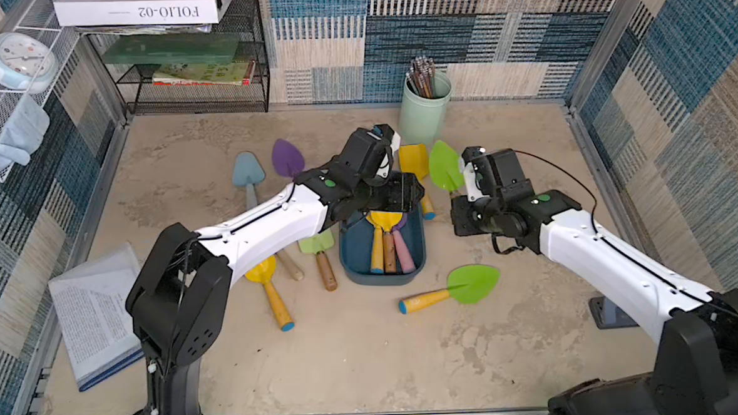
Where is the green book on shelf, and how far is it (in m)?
(124, 51), 1.007 m
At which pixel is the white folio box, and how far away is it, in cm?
(199, 2), 80.0 cm
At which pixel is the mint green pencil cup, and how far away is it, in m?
(423, 120), 1.091 m
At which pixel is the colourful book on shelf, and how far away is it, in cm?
(225, 73), 102.6 cm
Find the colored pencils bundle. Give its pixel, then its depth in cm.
(421, 73), 105.2 cm
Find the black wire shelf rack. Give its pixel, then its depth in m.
(222, 68), 1.038 m
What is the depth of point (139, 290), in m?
0.514
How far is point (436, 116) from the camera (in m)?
1.082
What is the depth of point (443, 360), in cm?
83.6
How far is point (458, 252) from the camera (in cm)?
97.1
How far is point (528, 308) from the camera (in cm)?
89.7
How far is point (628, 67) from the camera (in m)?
1.059
